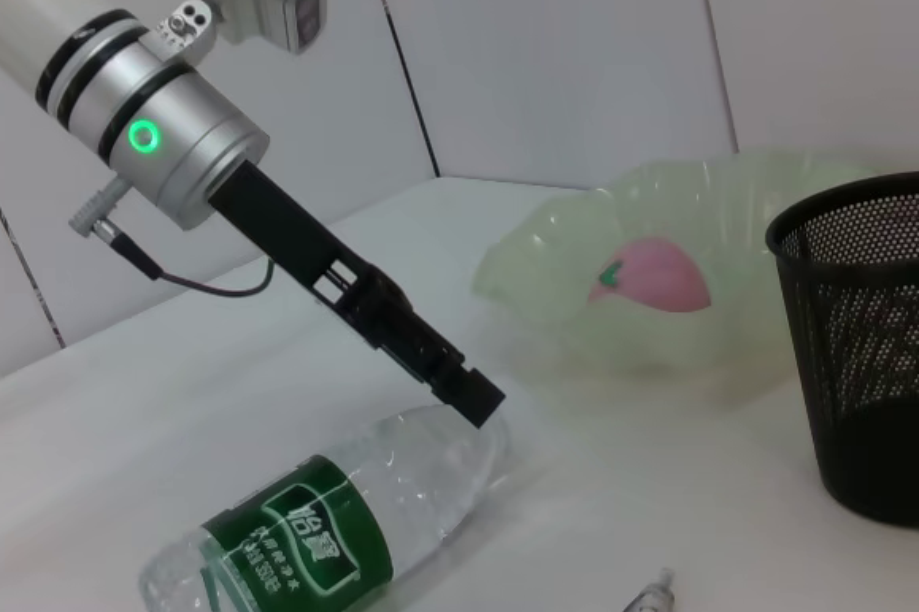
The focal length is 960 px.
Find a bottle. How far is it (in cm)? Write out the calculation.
Position in the image: (364, 511)
Endpoints: (295, 467), (370, 591)
Size in the image = √((370 − 295)² + (591 − 467)²) = 145 px
Real size ≈ 5.7 cm
Depth = focal length × real size ÷ size in the image = 960 × 5.7 ÷ 145 = 37.7 cm
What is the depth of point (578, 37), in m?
0.73
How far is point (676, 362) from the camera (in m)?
0.48
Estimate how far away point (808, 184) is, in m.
0.56
